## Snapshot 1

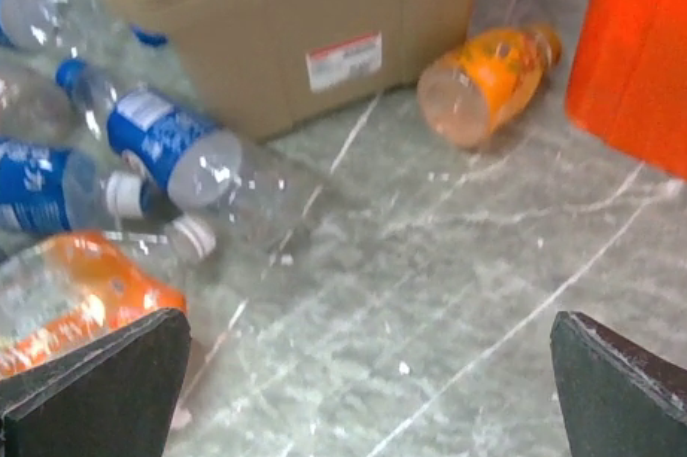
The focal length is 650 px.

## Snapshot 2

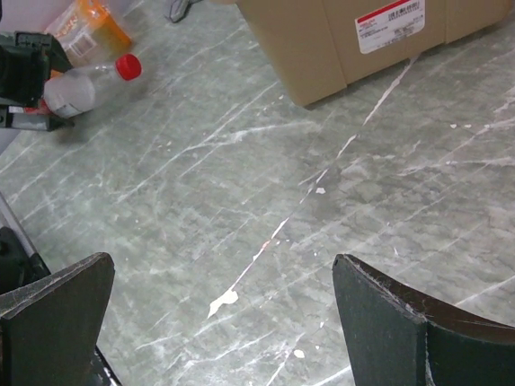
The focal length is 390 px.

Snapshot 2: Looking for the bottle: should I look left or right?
Left.
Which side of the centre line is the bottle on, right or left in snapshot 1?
Right.
